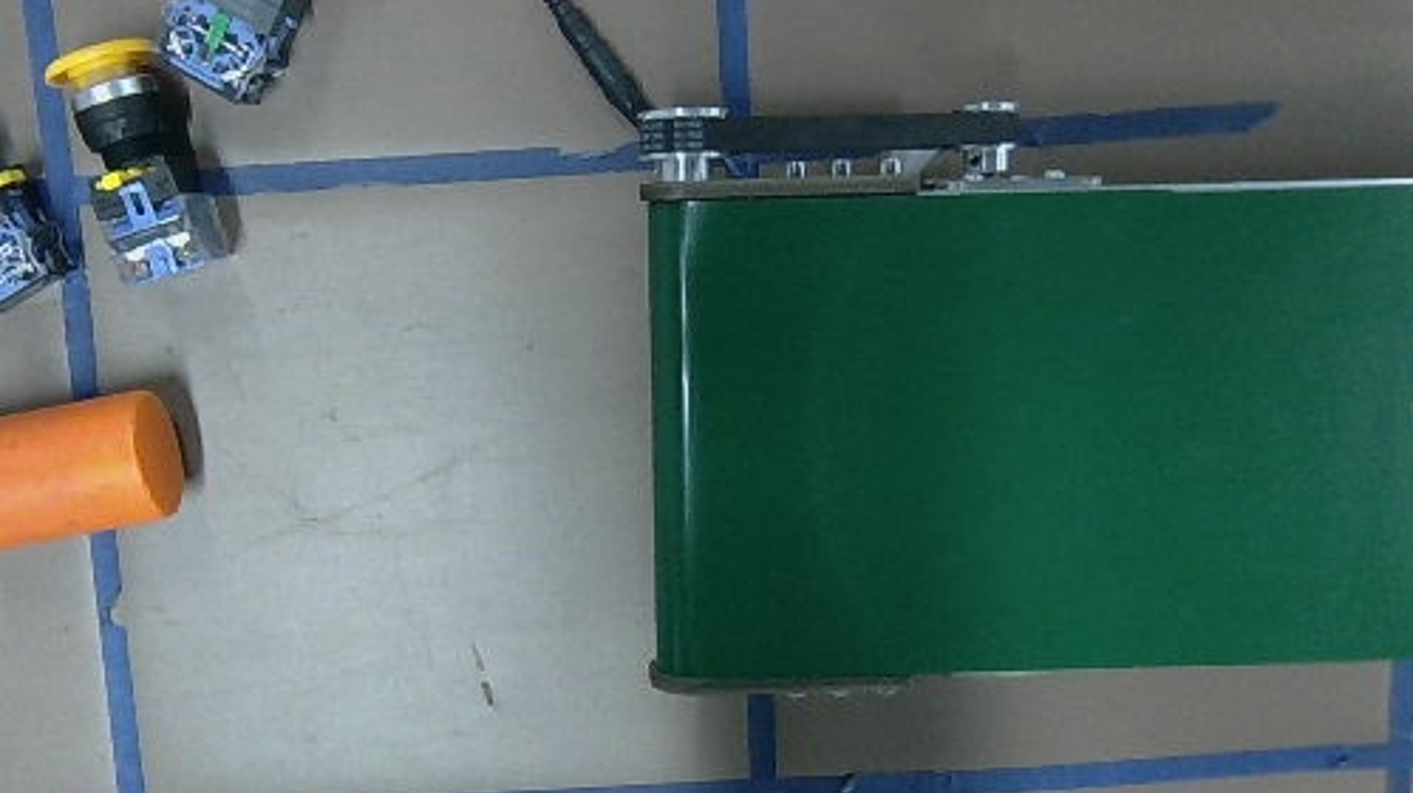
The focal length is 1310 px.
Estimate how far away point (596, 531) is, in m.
0.483
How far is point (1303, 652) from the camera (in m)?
0.411
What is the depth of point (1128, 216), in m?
0.391
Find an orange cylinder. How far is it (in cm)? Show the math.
Pixel: (86, 465)
Endpoints: (30, 411), (55, 539)
Apparent size = sqrt((55 - 30)**2 + (539 - 411)**2) = 130 px
Real size ~ 4.4 cm
Distance = focal length * real size / apparent size = 1310 * 4.4 / 130 = 44.3 cm
